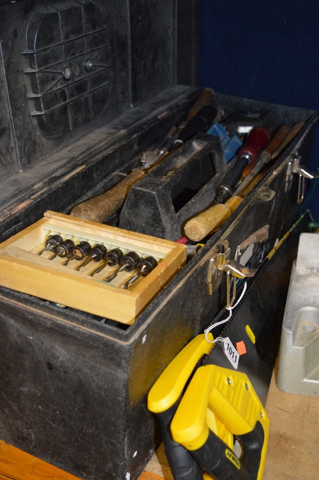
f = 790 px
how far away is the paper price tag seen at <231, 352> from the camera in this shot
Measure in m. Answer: 0.991
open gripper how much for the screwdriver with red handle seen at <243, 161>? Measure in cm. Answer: 3.0
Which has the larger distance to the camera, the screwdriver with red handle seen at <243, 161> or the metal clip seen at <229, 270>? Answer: screwdriver with red handle
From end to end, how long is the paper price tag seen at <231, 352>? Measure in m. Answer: 0.041
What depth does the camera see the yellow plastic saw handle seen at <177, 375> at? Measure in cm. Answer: 89.3
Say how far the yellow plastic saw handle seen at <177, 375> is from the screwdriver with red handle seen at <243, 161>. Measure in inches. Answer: 18.6
